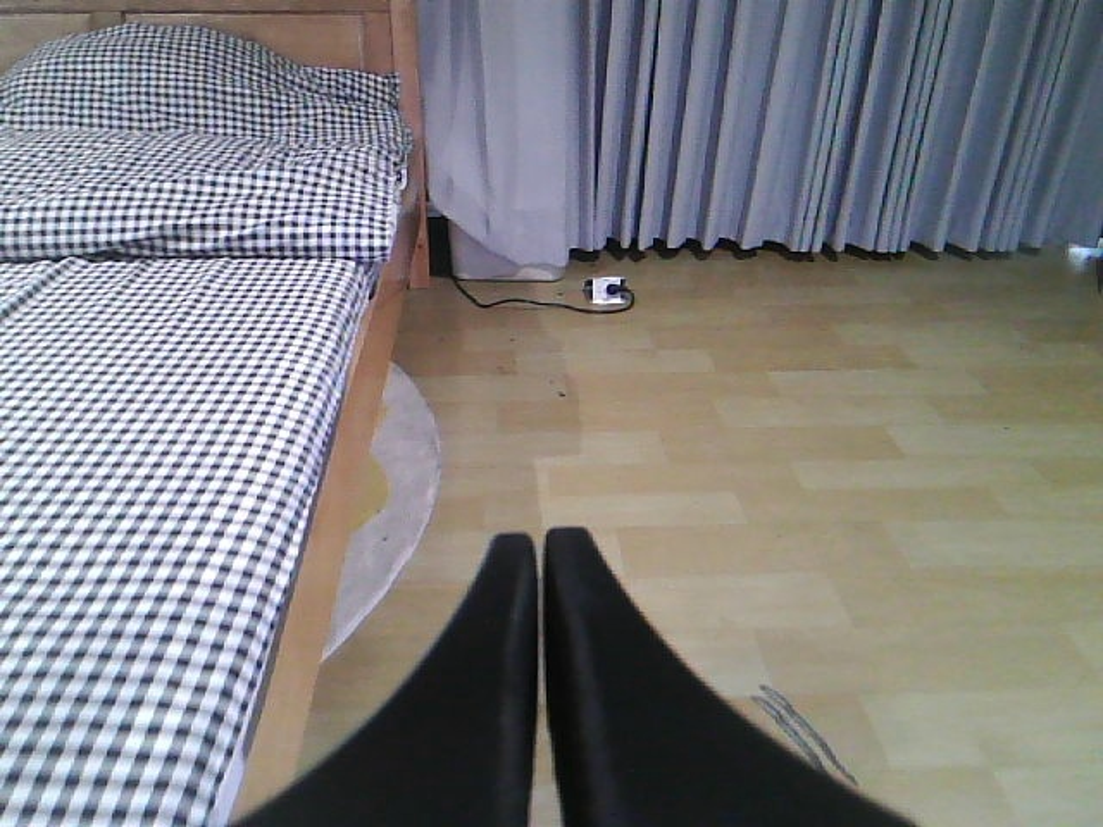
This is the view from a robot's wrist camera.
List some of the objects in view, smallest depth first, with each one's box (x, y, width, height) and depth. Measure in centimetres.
checkered bed: [0, 258, 374, 567], 94.3 cm
round gray rug: [324, 364, 117, 294], 163.6 cm
white power strip: [583, 276, 46, 29], 225.6 cm
gray curtain: [422, 0, 681, 262], 253.3 cm

